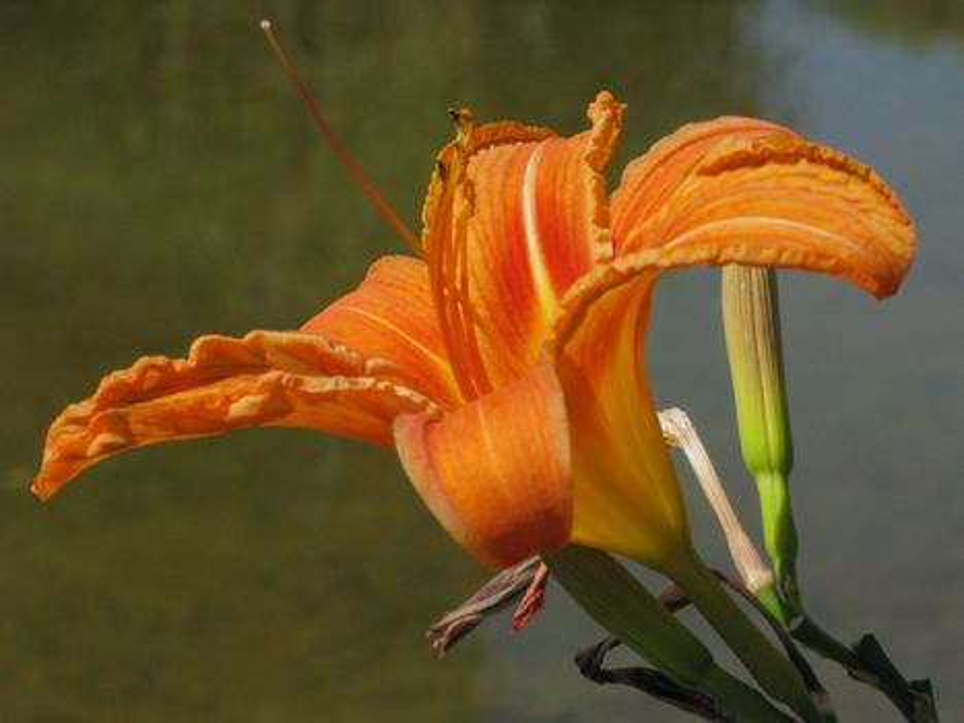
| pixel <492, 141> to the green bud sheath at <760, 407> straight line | 2.4 inches |
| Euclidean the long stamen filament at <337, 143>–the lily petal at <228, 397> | 1.7 inches |
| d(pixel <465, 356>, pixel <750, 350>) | 2.3 inches |
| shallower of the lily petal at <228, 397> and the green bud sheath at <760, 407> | The lily petal |
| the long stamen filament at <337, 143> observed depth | 15.0 inches |
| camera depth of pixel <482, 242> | 16.3 inches |
